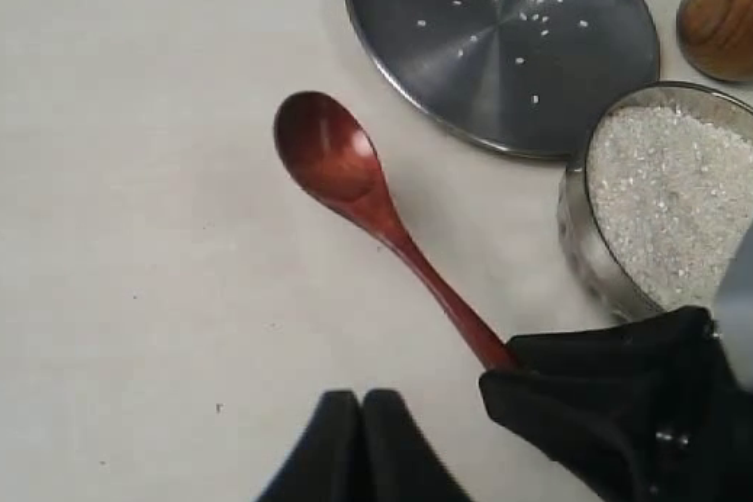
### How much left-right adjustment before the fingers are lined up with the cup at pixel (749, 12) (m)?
right 0.22

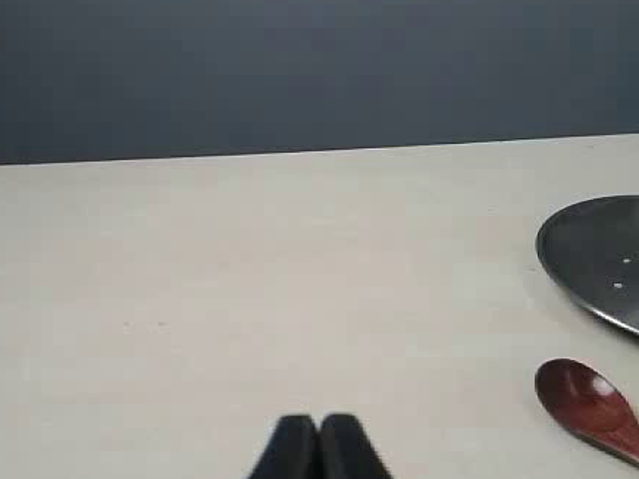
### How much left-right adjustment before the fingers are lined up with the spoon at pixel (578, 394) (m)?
right 0.14

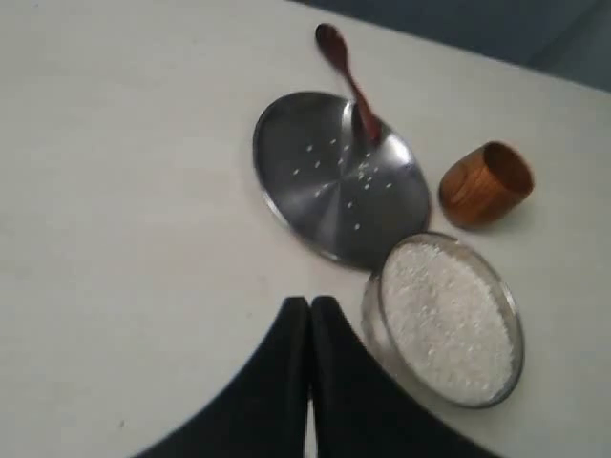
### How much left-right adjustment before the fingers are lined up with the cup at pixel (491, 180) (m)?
right 0.18

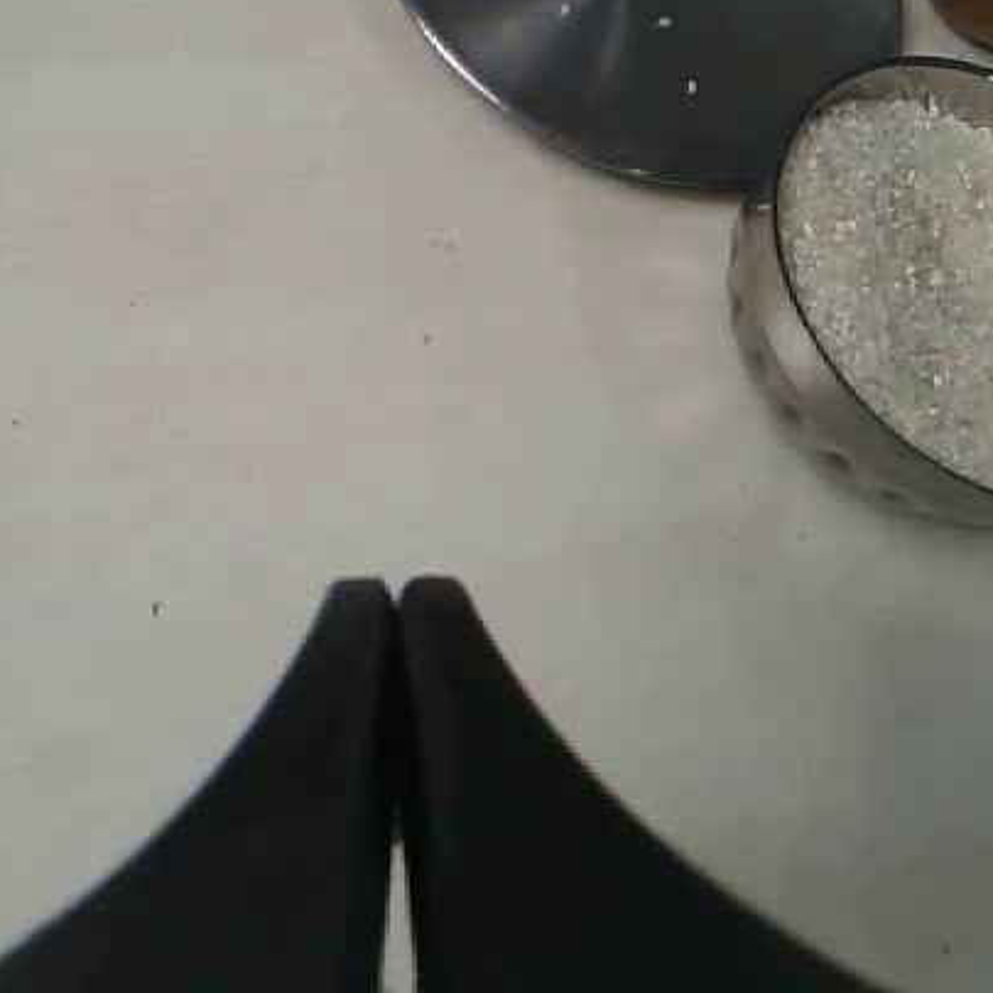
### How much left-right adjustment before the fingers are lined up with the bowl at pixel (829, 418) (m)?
right 0.12

